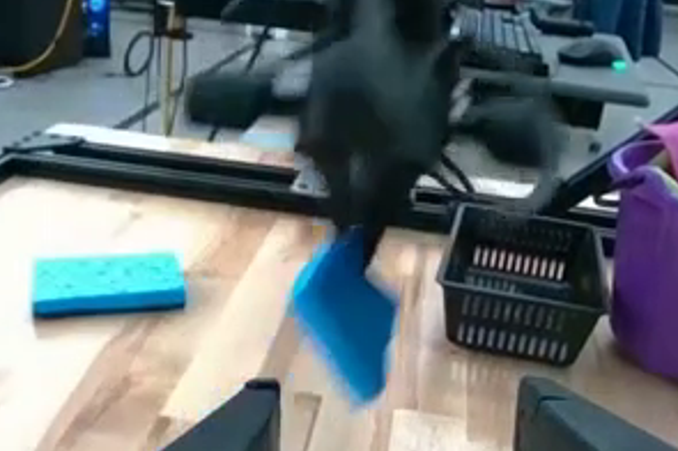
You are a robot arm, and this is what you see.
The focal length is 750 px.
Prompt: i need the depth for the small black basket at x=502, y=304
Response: Roughly 48.7 cm.

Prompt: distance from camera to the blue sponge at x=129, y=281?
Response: That's 52.9 cm.

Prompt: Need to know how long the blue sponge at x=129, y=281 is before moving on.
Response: It measures roughly 10.5 cm.

